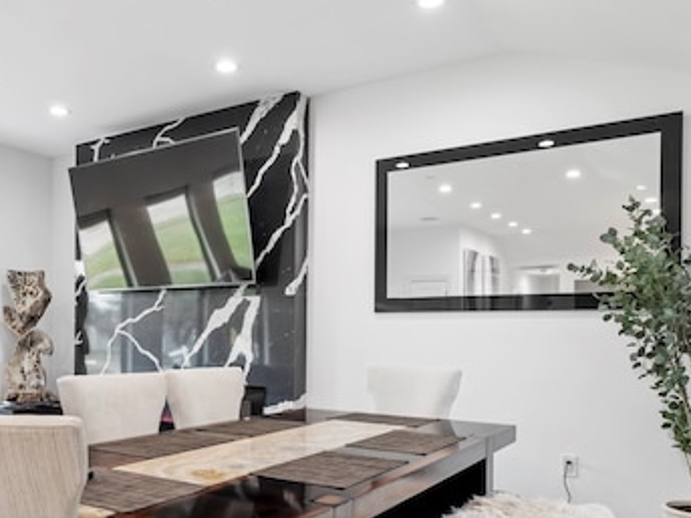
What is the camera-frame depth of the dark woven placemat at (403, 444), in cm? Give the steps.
Edge pixels: (347, 447), (460, 440)
Real span across the line of sight: about 39.1 cm
Apparent span = sqrt((460 - 347)^2 + (447 - 440)^2) = 113 px
Focal length: about 660 px
Distance = focal length * real span / apparent span = 660 * 39.1 / 113 = 228.4 cm
